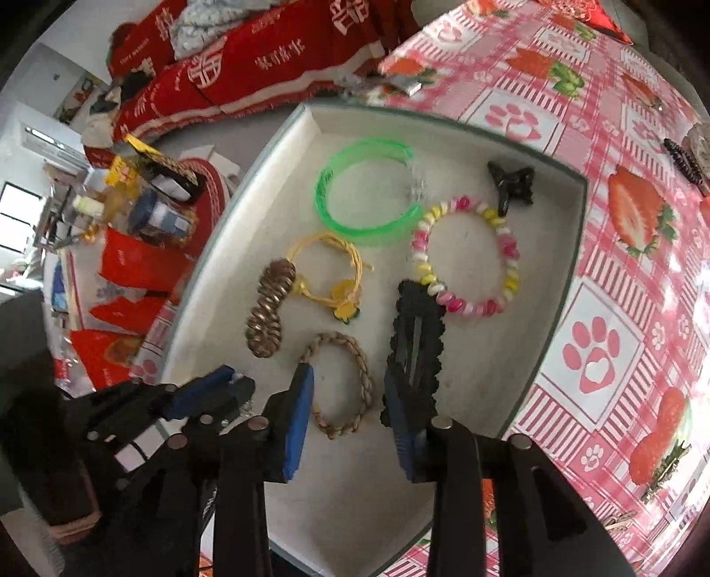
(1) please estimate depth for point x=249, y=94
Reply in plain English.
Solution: That's 87 centimeters.
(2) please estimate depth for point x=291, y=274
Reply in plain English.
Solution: Looks like 16 centimeters.
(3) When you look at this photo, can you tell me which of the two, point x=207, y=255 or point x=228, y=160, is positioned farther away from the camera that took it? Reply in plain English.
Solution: point x=228, y=160
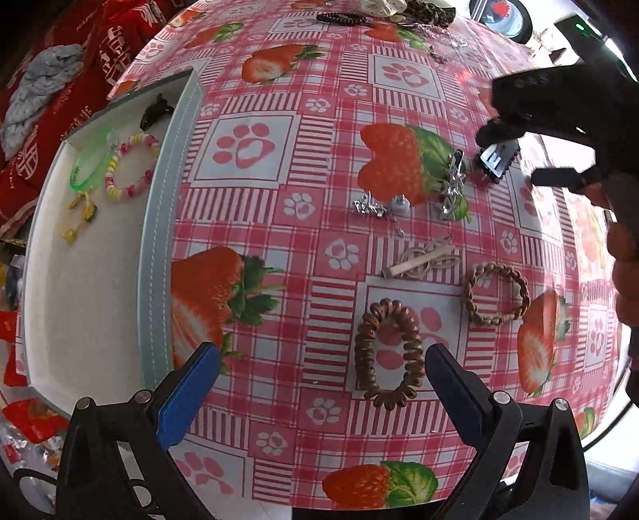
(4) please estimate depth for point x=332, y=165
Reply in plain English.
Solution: That's 16 centimeters.
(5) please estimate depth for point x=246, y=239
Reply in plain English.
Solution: Looks like 15 centimeters.
